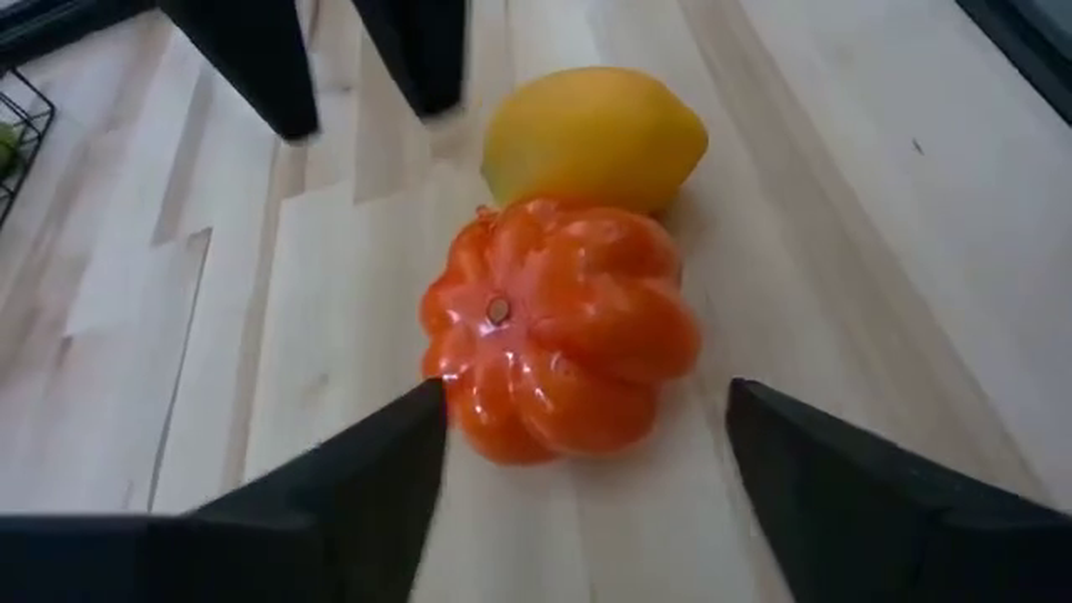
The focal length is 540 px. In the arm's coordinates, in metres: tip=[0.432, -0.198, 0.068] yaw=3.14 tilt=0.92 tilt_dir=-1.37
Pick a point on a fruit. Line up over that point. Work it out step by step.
Fruit: at (560, 325)
Going straight down, the gripper lands at: (611, 442)
Error right in the image ≈ -0.008 m
Error up in the image ≈ 0.023 m
Image right, in the arm's axes = (cos(yaw), sin(yaw)) = (cos(3.14), sin(3.14)) = (-1.000, 0.002)
Image up, in the arm's axes = (-sin(yaw), cos(yaw)) = (-0.002, -1.000)
Move = error right × image right + error up × image up = -0.008 × (-1.000, 0.002) + 0.023 × (-0.002, -1.000) = (0.008, -0.023) m
Goal = tip + move = (0.432, -0.198) + (0.008, -0.023) = (0.440, -0.221) m
Length of the move = √(0.008² + (-0.023)²) = 0.024 m
Lined up before moving (within 0.02 m)? 0.024 ≥ 0.02, so no
